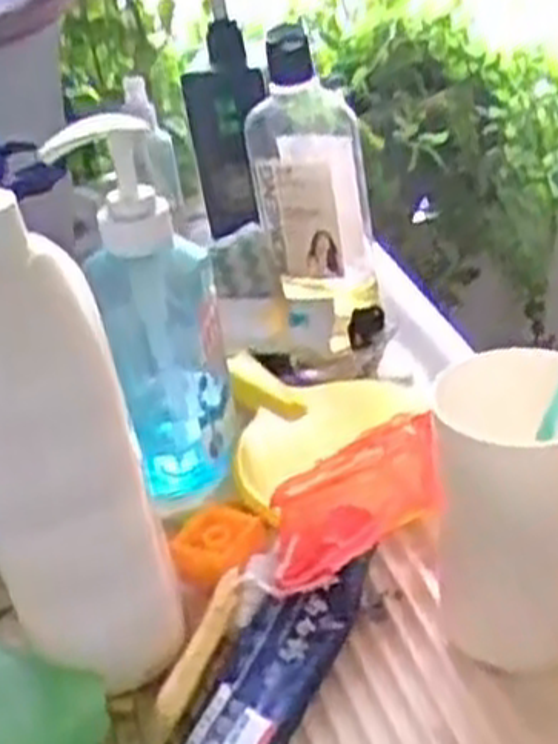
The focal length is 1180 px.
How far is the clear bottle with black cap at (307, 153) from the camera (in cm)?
75.5
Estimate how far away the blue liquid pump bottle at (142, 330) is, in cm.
59.1
